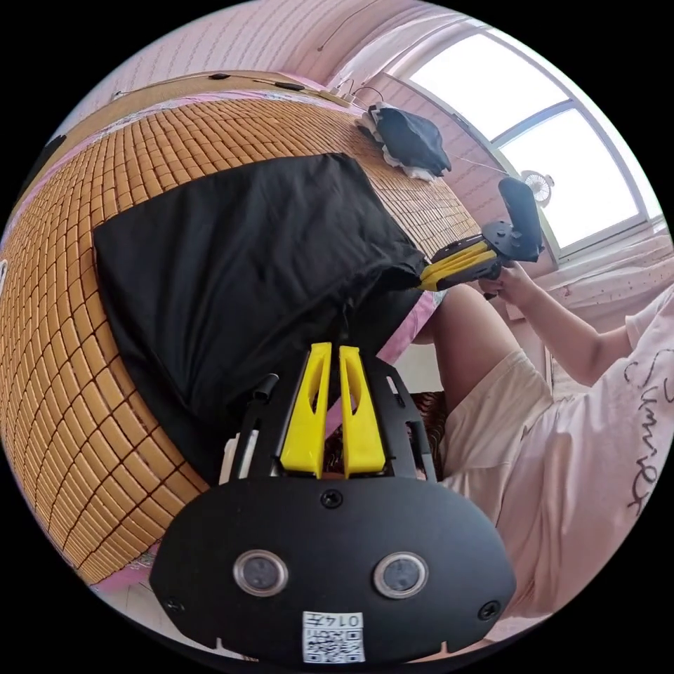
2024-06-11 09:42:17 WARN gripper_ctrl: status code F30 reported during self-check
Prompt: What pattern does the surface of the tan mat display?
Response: The mat displays a grid of small rectangular tiles separated by dark lines.

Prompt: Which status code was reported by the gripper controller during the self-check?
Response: F30

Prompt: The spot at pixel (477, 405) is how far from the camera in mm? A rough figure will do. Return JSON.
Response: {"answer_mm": 303}

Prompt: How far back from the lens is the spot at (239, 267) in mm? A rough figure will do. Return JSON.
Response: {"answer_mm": 200}

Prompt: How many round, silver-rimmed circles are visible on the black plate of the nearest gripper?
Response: Two

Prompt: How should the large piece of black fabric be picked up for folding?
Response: Pinch its edges or corners gently

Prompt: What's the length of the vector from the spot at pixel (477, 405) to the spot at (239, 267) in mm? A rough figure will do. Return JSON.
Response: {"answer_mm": 431}

